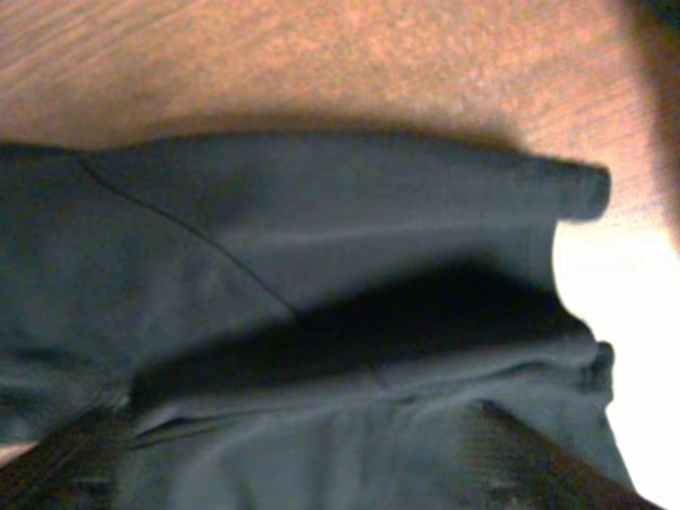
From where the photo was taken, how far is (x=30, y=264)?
192 millimetres

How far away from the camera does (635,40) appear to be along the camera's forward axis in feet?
0.620

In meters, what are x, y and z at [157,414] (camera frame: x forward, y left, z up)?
(0.196, 0.080, -0.070)

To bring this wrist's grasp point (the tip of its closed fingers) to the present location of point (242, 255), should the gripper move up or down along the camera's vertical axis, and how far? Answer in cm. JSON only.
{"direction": "up", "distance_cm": 3.4}

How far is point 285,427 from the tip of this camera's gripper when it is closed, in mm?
119

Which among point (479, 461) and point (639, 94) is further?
point (639, 94)

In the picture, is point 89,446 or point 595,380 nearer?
point 89,446

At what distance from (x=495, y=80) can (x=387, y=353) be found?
11.9cm

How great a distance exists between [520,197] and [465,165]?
2.6 centimetres

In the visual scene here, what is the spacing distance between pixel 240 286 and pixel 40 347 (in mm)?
97

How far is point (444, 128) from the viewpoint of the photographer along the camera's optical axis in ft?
0.629

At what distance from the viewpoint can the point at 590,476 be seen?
6.6 centimetres

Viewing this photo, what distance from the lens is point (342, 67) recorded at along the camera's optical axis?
188 mm

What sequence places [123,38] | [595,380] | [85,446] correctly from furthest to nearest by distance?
[595,380], [123,38], [85,446]

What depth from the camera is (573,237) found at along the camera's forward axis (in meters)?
0.200

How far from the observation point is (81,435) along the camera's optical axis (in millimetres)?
70

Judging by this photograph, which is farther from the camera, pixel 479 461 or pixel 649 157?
pixel 649 157

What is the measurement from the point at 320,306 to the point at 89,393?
11.4 cm

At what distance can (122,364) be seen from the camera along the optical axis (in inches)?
7.87

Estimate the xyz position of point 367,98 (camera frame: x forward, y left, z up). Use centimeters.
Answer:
(19.0, -1.1, 6.4)

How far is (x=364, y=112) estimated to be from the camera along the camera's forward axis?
190mm

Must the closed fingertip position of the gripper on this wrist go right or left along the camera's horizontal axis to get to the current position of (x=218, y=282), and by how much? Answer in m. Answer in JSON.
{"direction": "left", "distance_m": 0.043}

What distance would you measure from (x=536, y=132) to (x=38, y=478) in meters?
0.197

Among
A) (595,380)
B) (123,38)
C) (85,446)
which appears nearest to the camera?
(85,446)

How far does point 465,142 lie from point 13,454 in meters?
0.251

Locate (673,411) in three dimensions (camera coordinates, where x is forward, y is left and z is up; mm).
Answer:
(212, -143, -68)

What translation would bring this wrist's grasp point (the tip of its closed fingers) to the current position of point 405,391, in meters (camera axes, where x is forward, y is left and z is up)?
(0.102, -0.036, -0.023)
